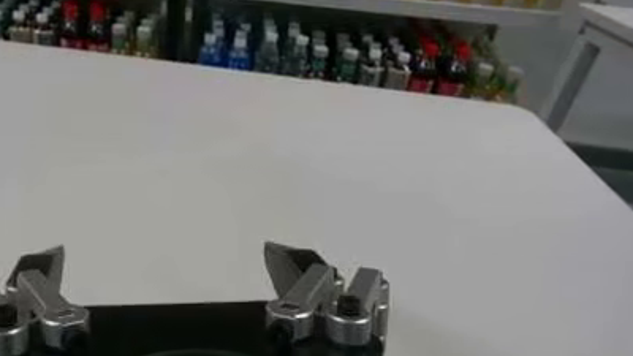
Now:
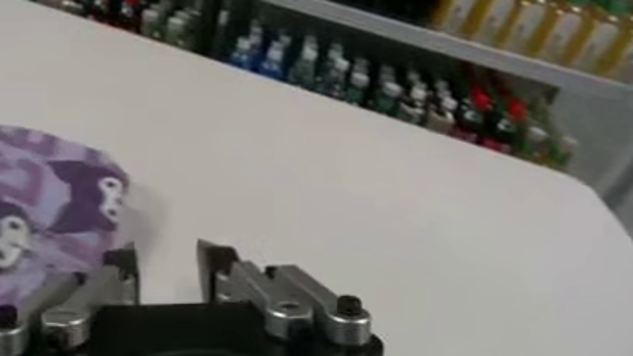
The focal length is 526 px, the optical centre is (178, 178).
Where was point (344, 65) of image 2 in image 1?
[304, 40]
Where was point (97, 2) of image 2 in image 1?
[66, 25]
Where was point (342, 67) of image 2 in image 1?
[303, 42]
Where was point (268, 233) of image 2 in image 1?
[299, 195]
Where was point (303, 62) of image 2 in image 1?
[266, 44]
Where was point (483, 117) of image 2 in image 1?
[435, 63]
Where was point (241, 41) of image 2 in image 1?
[207, 36]
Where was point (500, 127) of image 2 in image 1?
[452, 69]
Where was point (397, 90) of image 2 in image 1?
[356, 54]
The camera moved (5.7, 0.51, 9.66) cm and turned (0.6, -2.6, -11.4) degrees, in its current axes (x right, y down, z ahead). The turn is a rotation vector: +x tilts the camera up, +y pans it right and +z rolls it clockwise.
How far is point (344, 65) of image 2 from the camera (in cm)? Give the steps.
In image 1: (304, 40)
Lens distortion: small
Corrected for the turn = (304, 40) rotated by (-0.6, 2.6, 11.4) degrees = (354, 74)
Parallax in x = 354 − 344 = 10 px
Pixels from centre = 354 − 178 = 176 px
Depth = (focal length × move right − pixels from centre × move ahead) ÷ parallax = (526 × 5.7 − 176 × 9.66) ÷ 10 = (2998.2 − 1700.16) ÷ 10 = 1298.04 ÷ 10 = 129.8 cm
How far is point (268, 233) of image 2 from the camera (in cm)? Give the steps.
In image 1: (299, 195)
Lens distortion: small
Corrected for the turn = (299, 195) rotated by (-0.6, 2.6, 11.4) degrees = (318, 227)
Parallax in x = 318 − 268 = 50 px
Pixels from centre = 318 − 178 = 140 px
Depth = (focal length × move right − pixels from centre × move ahead) ÷ parallax = (526 × 5.7 − 140 × 9.66) ÷ 50 = (2998.2 − 1352.4) ÷ 50 = 1645.8 ÷ 50 = 32.9 cm
